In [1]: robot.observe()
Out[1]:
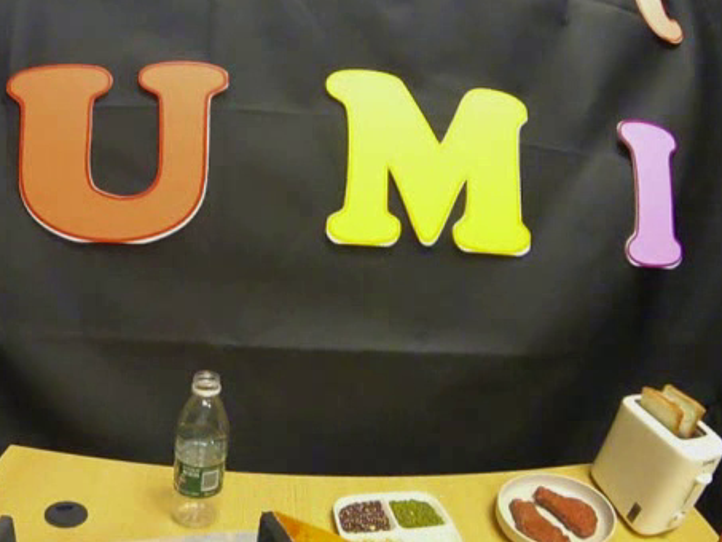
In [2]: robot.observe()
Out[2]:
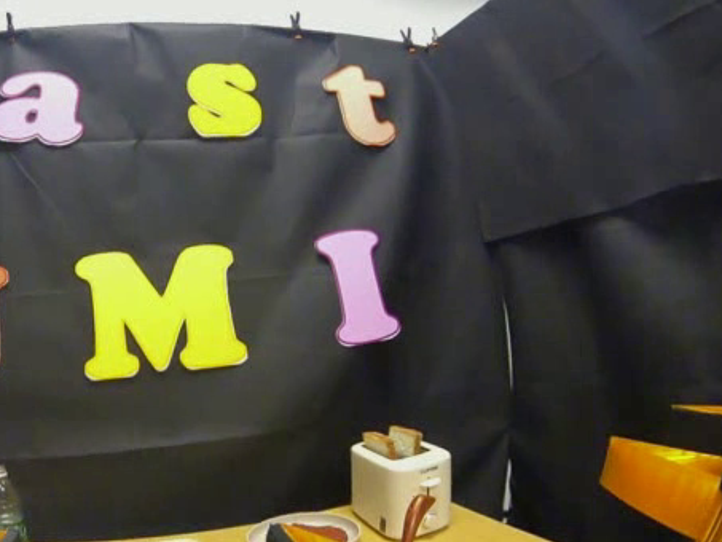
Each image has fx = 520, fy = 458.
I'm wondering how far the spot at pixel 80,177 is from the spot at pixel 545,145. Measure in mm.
1049 millimeters.
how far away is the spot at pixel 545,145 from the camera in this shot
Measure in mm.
1129 millimeters.
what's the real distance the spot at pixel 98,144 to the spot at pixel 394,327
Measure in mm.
789 millimeters.
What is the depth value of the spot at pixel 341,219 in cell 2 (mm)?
1156 millimeters.
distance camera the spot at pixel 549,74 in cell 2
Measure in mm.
1091 millimeters.
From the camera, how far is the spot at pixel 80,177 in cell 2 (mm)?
908 millimeters.
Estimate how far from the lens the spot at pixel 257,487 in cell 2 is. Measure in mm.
950 millimeters.
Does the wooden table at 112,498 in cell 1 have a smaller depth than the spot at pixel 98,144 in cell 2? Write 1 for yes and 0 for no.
1
